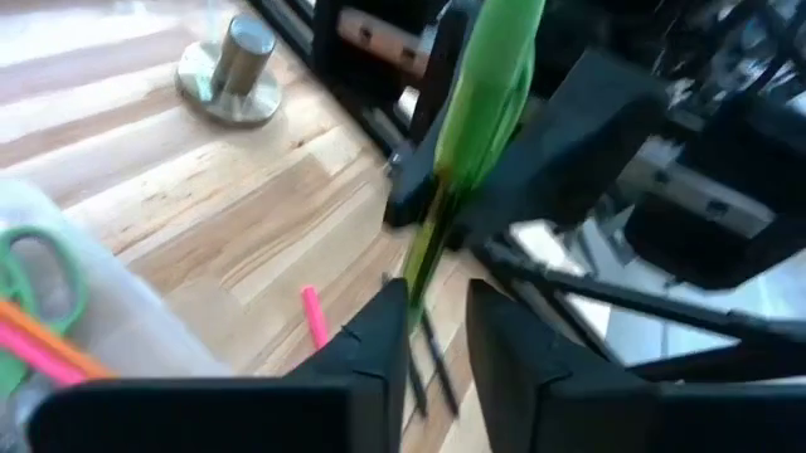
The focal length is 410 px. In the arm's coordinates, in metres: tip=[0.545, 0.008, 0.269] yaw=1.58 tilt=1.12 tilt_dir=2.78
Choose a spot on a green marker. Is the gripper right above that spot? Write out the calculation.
Green marker: at (472, 120)
Going straight down, the gripper lands at: (195, 441)
Gap right in the image ≈ -0.022 m, after correcting for the viewing angle (in raw pixels, the point is right of the landing spot)
Gap up in the image ≈ 0.022 m
Image right, in the arm's axes = (cos(yaw), sin(yaw)) = (cos(1.58), sin(1.58)) = (-0.009, 1.000)
Image up, in the arm's axes = (-sin(yaw), cos(yaw)) = (-1.000, -0.009)
Move = gap right * image right + gap up * image up = -0.022 * (-0.009, 1.000) + 0.022 * (-1.000, -0.009) = (-0.022, -0.022) m
Target = tip + move = (0.545, 0.008) + (-0.022, -0.022) = (0.523, -0.014) m
Length of the move = sqrt((-0.022)^2 + (-0.022)^2) = 0.031 m
Lined up (within 0.02 m)? 0.031 >= 0.02, so no
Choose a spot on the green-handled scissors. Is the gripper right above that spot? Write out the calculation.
Green-handled scissors: at (35, 283)
Going straight down, the gripper lands at: (195, 441)
Gap right in the image ≈ -0.122 m
Gap up in the image ≈ 0.077 m
Image right, in the arm's axes = (cos(yaw), sin(yaw)) = (cos(1.58), sin(1.58)) = (-0.009, 1.000)
Image up, in the arm's axes = (-sin(yaw), cos(yaw)) = (-1.000, -0.009)
Move = gap right * image right + gap up * image up = -0.122 * (-0.009, 1.000) + 0.077 * (-1.000, -0.009) = (-0.076, -0.123) m
Target = tip + move = (0.545, 0.008) + (-0.076, -0.123) = (0.469, -0.115) m
Length of the move = sqrt((-0.076)^2 + (-0.123)^2) = 0.145 m
Lined up (within 0.02 m)? 0.145 >= 0.02, so no
